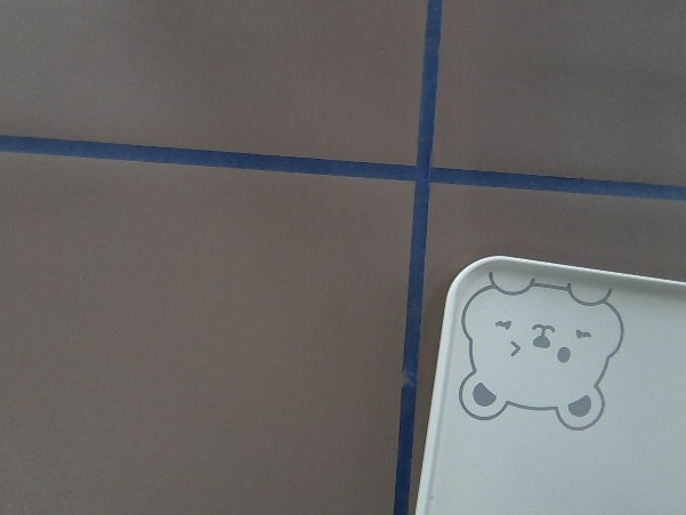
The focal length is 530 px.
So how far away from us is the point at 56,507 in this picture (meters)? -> 0.334
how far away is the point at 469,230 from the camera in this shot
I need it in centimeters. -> 35.5
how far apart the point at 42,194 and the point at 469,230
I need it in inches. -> 10.8
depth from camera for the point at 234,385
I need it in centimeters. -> 34.3
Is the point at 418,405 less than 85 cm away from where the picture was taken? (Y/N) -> Y.
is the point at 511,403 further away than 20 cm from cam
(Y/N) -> Y.
